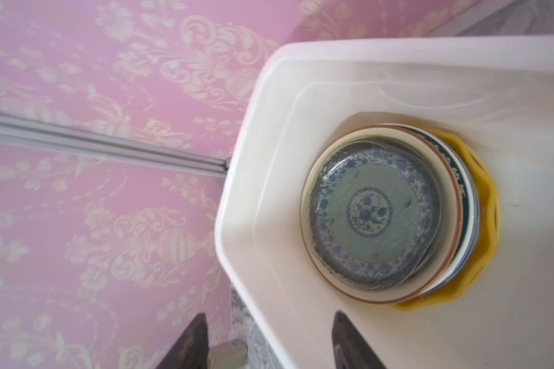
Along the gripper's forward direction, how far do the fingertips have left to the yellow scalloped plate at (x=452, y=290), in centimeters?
Counting only the direction the gripper points, the yellow scalloped plate at (x=452, y=290) is ahead of the jaw tips by 9.7 cm.
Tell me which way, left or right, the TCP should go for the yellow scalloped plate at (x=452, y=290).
Horizontally, the yellow scalloped plate at (x=452, y=290) is offset from the gripper to the right.
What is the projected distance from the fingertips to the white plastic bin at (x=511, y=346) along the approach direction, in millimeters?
Moving straight along its axis, the tool tip reaches the level of the white plastic bin at (x=511, y=346) after 71 mm.
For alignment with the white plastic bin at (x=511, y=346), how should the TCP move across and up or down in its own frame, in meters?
The alignment correction needed for the white plastic bin at (x=511, y=346) in the gripper frame is 0.224 m to the right and 0.131 m down.
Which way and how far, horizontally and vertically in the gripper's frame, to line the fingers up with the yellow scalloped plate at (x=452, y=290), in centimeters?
In the gripper's own frame, pointing the fingers straight at the yellow scalloped plate at (x=452, y=290) calls for a shift of 17.4 cm to the right and 9.2 cm down.
